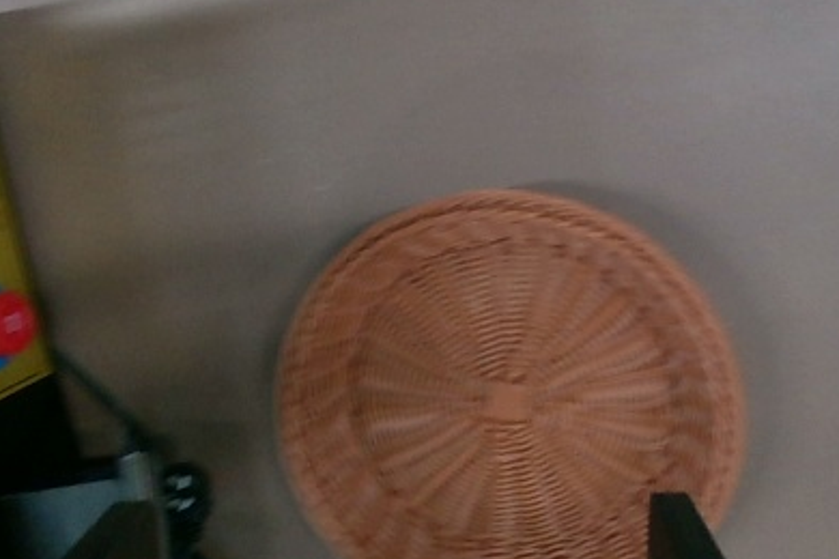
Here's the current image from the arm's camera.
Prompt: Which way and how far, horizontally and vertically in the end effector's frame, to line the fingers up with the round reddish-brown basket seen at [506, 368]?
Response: right 5 mm and down 108 mm

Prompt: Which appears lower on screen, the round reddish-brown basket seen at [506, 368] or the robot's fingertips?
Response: the robot's fingertips

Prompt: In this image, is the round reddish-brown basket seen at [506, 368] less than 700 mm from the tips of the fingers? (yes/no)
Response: yes

